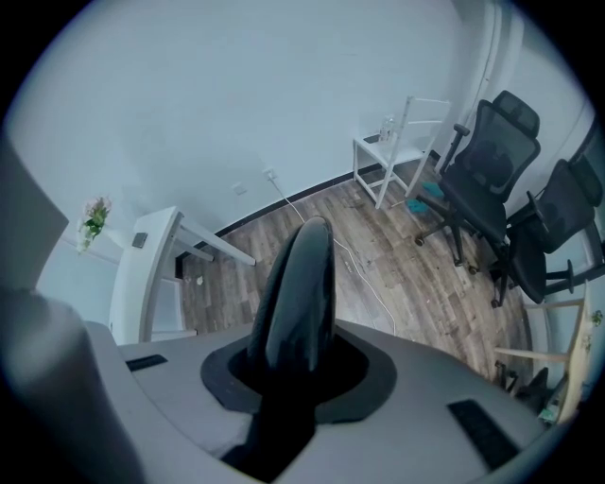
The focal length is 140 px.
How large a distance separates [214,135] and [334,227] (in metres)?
1.034

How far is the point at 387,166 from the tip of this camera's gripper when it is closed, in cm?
99.5

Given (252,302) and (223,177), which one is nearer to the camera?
(223,177)

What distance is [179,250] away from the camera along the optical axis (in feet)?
4.103

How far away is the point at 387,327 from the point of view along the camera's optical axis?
2.592 ft

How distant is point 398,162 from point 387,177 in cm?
12.2

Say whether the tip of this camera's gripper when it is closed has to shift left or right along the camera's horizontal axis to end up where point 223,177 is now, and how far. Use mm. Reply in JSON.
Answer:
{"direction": "left", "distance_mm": 542}

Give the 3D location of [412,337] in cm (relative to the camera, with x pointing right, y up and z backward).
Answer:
(74.2, -61.0, -72.3)

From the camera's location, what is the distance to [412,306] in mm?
797

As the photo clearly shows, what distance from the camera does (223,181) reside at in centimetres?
88.5

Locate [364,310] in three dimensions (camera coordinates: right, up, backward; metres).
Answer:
(0.412, -0.427, -0.864)

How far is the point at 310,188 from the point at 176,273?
166.4 cm

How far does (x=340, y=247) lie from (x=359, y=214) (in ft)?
1.117

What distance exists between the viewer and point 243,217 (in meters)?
1.247

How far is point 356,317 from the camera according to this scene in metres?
0.859

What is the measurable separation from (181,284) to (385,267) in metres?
1.943

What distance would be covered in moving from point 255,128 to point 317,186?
2.344 ft

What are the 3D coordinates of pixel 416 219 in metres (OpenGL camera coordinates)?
(0.961, 0.228, -1.008)

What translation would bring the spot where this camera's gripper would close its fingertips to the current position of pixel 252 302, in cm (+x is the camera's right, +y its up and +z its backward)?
(-38.0, -37.8, -93.1)

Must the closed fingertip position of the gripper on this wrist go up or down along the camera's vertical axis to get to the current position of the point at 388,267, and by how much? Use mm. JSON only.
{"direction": "down", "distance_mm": 94}

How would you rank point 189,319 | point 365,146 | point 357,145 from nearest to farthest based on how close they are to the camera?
point 365,146 → point 357,145 → point 189,319

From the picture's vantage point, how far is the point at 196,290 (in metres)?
1.180

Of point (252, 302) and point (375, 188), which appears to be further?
point (375, 188)

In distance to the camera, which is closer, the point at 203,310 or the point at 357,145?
the point at 357,145

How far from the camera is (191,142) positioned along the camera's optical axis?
58.0 centimetres

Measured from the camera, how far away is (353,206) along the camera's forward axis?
3.824ft

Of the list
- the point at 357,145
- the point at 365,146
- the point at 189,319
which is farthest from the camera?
the point at 189,319
